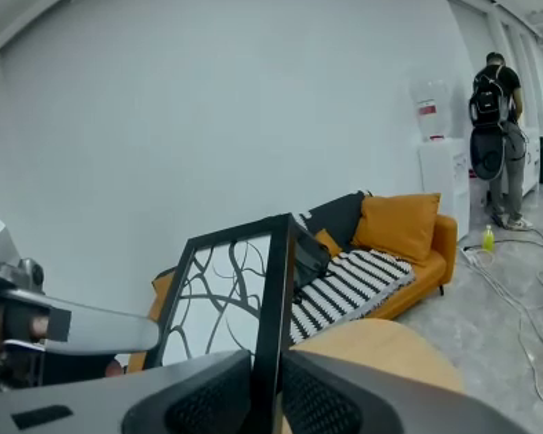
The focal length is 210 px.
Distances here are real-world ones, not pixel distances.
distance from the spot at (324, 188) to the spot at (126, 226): 1.269 metres
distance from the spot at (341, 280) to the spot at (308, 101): 1.091 metres
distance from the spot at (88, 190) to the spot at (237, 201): 0.923 metres
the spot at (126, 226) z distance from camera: 1.100 metres
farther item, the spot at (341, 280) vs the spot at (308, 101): the spot at (308, 101)
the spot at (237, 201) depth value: 1.244 metres
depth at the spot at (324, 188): 1.362 metres
